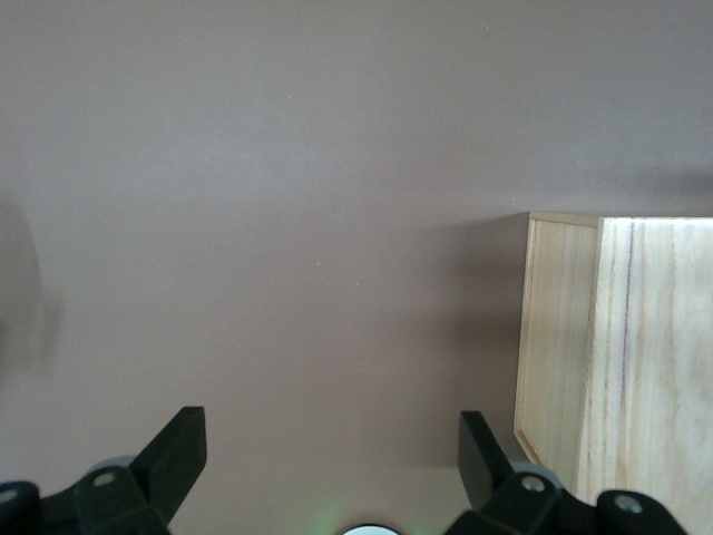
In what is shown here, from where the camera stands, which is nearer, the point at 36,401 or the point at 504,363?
the point at 504,363

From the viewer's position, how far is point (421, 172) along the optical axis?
0.63 m

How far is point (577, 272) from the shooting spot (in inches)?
18.88

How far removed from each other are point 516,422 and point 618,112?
484mm

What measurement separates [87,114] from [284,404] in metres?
0.54

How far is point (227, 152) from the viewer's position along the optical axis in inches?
25.33

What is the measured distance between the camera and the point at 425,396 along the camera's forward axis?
26.93 inches

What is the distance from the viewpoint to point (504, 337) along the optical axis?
2.177ft

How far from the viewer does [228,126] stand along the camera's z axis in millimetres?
638

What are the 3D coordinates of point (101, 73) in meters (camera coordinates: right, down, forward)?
(-0.383, -0.296, 0.635)

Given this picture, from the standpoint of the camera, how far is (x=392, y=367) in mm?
680

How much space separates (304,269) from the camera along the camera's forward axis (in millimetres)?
664

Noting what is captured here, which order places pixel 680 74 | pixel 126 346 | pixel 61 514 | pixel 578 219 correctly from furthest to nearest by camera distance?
pixel 126 346 > pixel 680 74 > pixel 578 219 > pixel 61 514

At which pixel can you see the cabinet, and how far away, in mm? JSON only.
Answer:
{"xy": [624, 369], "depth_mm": 443}

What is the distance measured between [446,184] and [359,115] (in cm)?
16.2

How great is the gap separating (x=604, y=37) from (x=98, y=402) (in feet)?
3.14

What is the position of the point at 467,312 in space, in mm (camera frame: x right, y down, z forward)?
(164, 62, 661)

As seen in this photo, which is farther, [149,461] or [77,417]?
[77,417]
